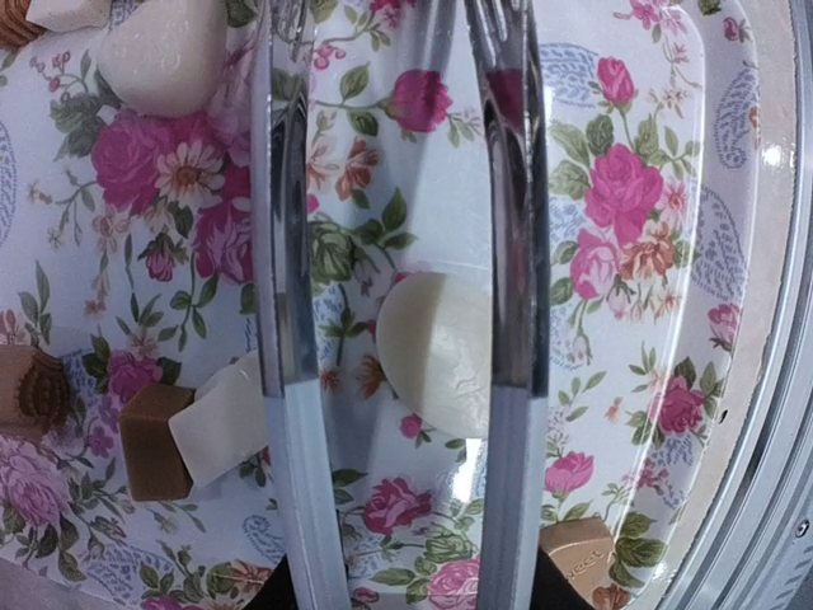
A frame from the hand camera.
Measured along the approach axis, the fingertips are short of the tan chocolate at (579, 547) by 0.7 cm.
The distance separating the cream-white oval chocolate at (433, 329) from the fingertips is 4.6 cm.
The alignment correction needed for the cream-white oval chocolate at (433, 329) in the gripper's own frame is 0.4 cm to the right and 4.3 cm up.
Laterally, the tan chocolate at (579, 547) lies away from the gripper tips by 4.9 cm to the right.
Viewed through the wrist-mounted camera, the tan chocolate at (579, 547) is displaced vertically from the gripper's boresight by 2.6 cm down.
